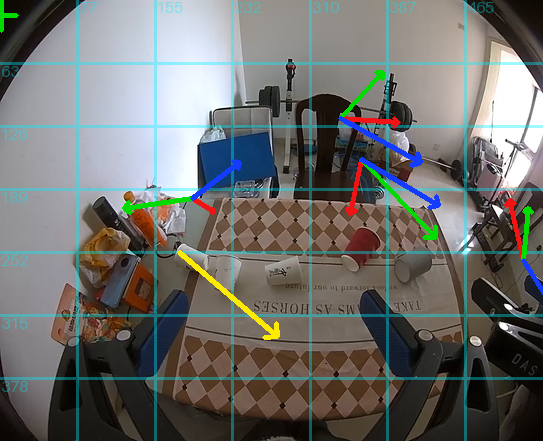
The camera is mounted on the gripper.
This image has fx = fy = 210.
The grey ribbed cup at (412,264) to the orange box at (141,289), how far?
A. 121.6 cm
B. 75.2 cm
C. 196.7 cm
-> B
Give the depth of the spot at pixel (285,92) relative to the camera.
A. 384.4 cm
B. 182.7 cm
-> B
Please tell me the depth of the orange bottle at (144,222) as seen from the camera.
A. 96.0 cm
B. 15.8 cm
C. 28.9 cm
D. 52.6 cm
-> D
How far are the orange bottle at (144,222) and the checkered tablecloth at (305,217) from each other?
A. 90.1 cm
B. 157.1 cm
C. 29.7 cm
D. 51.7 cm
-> D
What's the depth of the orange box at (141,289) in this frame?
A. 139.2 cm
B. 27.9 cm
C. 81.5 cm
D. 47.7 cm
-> D
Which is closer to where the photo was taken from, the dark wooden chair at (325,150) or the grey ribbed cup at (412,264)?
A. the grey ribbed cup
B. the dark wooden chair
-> A
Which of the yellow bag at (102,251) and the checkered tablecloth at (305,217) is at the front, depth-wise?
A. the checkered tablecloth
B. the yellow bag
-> B
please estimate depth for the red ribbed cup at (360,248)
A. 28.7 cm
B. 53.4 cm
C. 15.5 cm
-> B
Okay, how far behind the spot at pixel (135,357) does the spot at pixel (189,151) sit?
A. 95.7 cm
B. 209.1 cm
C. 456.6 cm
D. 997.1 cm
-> A
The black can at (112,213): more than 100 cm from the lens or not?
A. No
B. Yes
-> A
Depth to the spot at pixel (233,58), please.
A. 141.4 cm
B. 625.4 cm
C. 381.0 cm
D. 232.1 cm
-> A
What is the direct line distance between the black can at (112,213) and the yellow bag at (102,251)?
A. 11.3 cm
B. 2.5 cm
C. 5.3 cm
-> A
